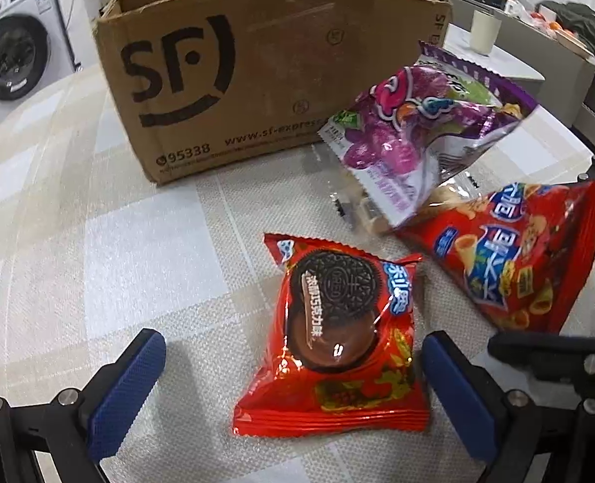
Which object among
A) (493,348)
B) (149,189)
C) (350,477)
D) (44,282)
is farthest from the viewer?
(149,189)

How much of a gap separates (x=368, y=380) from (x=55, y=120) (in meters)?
0.37

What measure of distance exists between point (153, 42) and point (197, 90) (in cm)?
3.5

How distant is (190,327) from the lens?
0.405 ft

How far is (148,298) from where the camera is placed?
13.1 centimetres

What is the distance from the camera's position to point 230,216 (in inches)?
6.29

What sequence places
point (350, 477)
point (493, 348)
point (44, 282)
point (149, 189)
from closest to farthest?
1. point (350, 477)
2. point (493, 348)
3. point (44, 282)
4. point (149, 189)

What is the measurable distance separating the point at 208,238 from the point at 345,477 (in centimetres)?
12.6

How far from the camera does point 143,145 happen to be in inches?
5.61

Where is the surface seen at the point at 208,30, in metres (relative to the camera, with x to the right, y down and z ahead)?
(-0.039, -0.095, 0.110)

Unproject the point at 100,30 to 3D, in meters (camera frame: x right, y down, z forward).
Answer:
(-0.083, -0.090, 0.087)

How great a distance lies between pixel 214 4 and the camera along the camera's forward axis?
102 mm

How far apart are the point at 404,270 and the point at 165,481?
0.413ft

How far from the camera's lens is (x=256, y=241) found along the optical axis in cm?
15.2

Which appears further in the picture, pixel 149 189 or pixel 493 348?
pixel 149 189

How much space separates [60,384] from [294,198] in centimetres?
15.7

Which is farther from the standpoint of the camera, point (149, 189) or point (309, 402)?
point (149, 189)

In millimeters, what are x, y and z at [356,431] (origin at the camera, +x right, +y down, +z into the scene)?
(23, 72, 100)

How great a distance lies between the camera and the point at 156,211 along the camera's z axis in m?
0.16

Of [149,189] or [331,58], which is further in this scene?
[149,189]

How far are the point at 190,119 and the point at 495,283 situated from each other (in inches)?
6.46

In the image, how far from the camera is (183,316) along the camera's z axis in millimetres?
126

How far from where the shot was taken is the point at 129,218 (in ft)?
0.52
